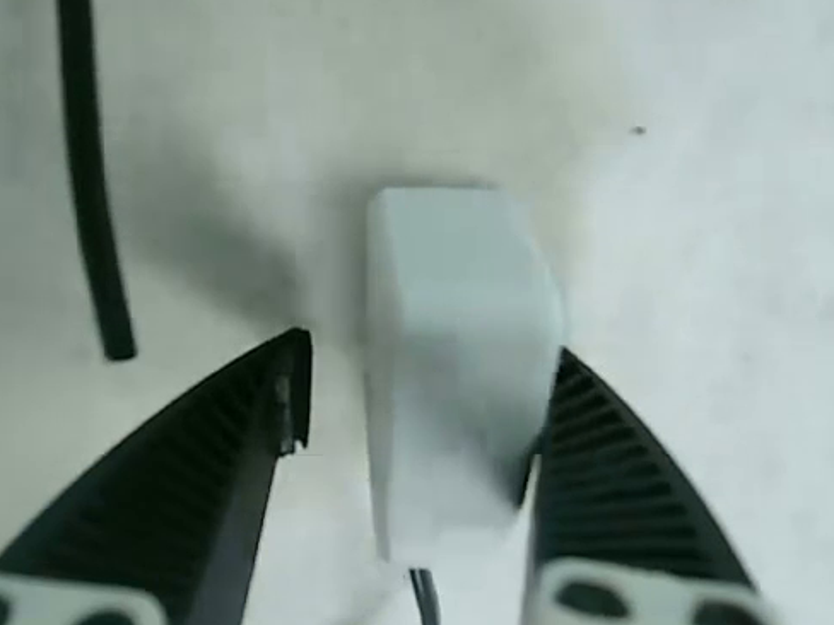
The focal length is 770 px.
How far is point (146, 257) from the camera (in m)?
0.13
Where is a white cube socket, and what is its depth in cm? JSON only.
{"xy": [465, 306], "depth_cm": 9.7}
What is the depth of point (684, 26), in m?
0.10
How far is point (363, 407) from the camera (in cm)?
14.1
